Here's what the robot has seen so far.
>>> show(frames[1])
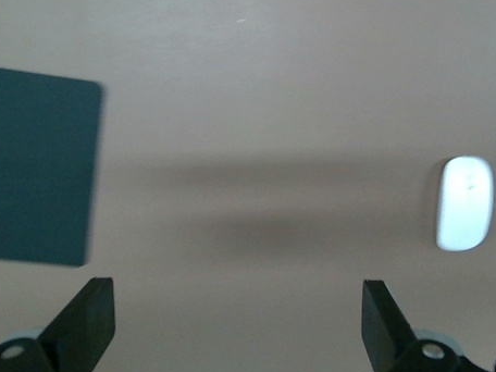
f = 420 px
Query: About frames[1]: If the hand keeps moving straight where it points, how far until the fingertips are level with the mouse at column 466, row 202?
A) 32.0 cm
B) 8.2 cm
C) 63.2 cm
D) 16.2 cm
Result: A) 32.0 cm
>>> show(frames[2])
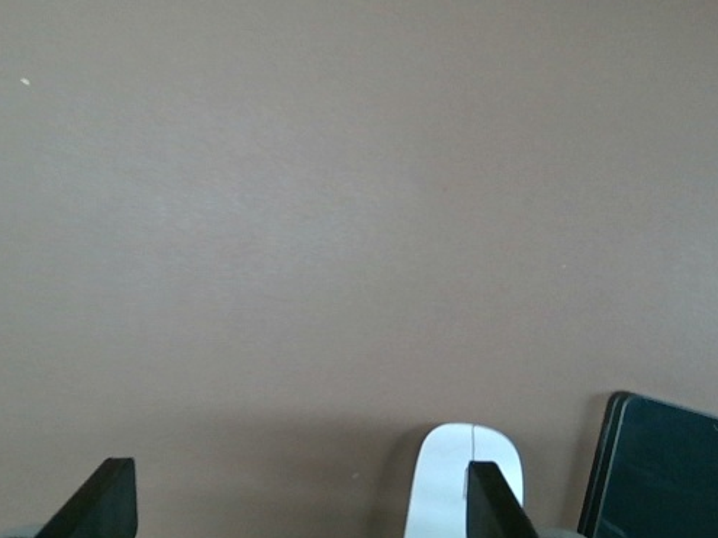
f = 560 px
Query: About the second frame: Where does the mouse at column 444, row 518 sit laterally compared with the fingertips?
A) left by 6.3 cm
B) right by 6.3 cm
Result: B) right by 6.3 cm
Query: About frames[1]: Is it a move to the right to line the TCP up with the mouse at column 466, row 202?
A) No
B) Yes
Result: B) Yes
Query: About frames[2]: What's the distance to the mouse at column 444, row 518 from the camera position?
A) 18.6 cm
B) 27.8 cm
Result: B) 27.8 cm
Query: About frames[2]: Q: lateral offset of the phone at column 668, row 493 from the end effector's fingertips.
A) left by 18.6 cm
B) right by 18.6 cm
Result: B) right by 18.6 cm
